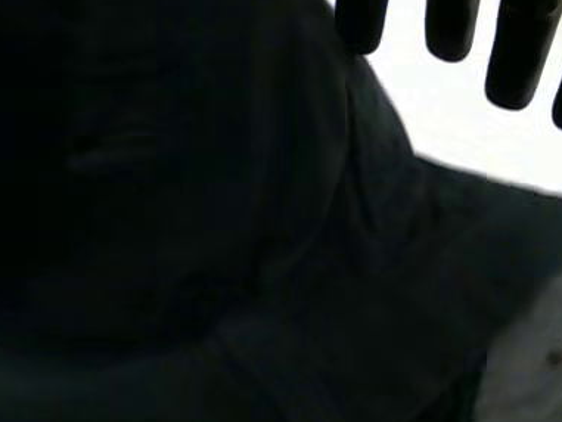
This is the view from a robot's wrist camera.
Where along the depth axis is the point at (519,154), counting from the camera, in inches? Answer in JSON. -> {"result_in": 11}
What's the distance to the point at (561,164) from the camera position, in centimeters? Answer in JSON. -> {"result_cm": 28}
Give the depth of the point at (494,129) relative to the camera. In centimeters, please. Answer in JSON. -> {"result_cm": 29}
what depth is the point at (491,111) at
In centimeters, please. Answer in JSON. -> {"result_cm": 31}
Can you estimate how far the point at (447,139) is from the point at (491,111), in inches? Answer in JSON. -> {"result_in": 2}
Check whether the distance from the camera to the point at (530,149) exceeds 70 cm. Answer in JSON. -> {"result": false}
